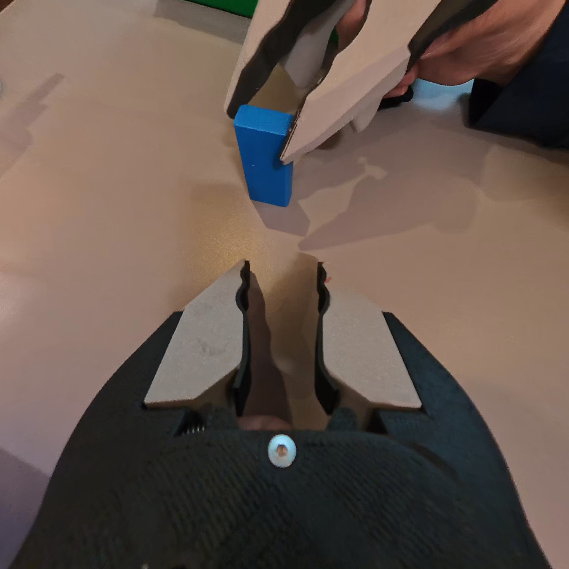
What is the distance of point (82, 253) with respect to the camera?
0.544ft

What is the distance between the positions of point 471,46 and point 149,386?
23.8 centimetres

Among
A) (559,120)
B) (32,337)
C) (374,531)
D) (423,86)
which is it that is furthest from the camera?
(423,86)

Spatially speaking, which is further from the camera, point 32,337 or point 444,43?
point 32,337

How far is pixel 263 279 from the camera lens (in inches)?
6.30

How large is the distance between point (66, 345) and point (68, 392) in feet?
0.093

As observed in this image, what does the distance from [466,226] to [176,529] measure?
0.700ft

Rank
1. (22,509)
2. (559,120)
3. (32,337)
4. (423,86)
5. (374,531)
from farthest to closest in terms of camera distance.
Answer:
(423,86) → (559,120) → (32,337) → (22,509) → (374,531)

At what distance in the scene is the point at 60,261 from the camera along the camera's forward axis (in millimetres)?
164

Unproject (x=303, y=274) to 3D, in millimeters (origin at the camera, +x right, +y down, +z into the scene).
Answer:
(13, -6, 161)

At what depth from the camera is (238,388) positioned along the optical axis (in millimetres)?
71

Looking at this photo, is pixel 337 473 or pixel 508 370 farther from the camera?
pixel 508 370

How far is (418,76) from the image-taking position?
6.97 inches

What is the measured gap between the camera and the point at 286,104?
204 millimetres

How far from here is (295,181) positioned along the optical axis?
18.2 centimetres

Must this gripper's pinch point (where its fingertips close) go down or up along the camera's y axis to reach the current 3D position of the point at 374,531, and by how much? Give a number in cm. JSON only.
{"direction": "down", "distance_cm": 5.6}

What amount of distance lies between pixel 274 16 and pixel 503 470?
17.7 cm

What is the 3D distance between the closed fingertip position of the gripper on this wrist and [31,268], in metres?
0.172

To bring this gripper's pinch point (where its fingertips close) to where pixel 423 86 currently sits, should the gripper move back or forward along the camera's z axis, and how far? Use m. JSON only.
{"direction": "forward", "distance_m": 0.056}

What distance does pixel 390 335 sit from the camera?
83 millimetres

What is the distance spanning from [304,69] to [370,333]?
0.161 m

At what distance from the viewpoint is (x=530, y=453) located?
13.1 centimetres

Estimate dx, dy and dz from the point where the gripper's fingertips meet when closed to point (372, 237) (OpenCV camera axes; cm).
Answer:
(6.3, -1.9, 1.6)

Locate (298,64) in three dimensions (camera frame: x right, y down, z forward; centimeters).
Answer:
(0.8, -12.8, 13.9)

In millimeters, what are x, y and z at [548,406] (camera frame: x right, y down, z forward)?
(152, 70, 137)

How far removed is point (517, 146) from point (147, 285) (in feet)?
0.981
